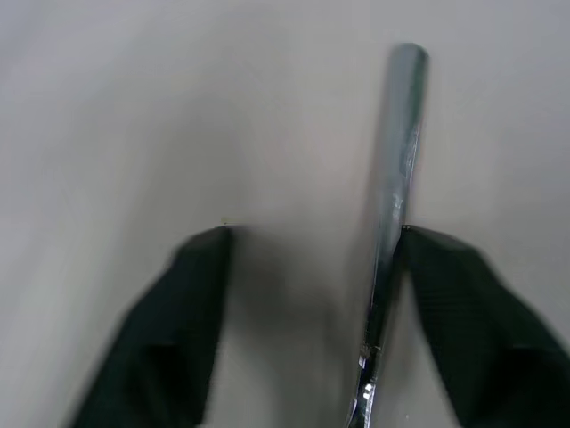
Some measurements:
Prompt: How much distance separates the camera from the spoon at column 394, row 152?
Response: 10.2 centimeters

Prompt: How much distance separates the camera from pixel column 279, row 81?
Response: 11.4 centimeters

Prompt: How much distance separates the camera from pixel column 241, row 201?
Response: 10.5 centimeters

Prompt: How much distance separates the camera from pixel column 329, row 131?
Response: 10.8 centimeters

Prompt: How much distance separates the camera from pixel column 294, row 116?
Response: 11.1 centimeters

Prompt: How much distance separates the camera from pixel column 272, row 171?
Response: 10.7 centimeters

